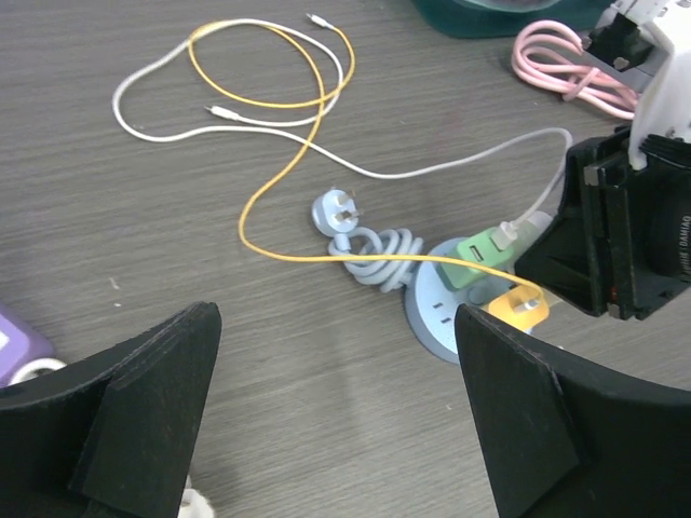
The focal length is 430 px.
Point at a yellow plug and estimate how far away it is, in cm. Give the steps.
Position in the image: (524, 310)
Edge pixels: (500, 296), (544, 319)
Size in pixels = √((544 - 500)² + (319 - 296)²) = 50 px
Real size ≈ 3.4 cm
Depth = focal length × real size / size in pixels = 430 × 3.4 / 50 = 29.2 cm
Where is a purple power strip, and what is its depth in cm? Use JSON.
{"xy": [23, 345], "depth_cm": 27.1}
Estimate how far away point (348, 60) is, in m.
0.43
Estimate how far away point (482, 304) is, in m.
0.33
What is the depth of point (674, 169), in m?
0.20
